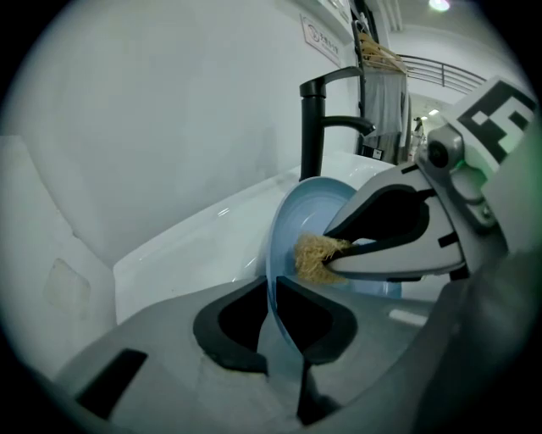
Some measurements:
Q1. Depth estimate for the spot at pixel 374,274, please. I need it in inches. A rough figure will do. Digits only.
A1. 3

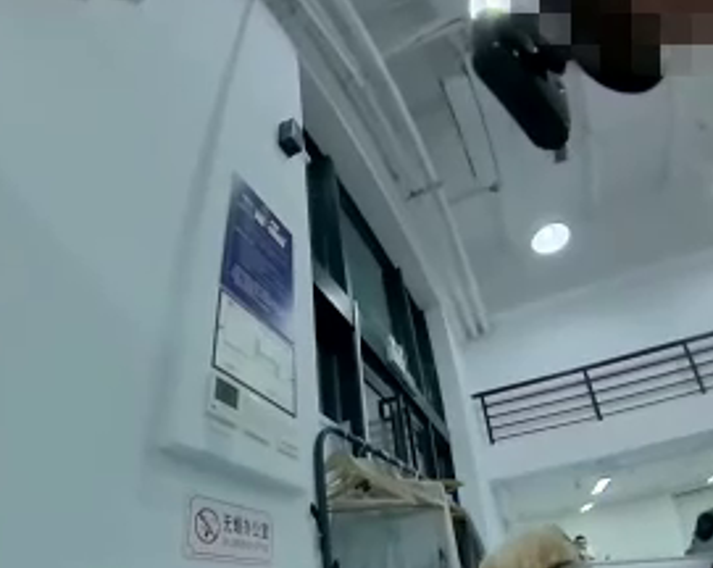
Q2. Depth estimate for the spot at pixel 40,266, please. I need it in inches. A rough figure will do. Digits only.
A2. 20

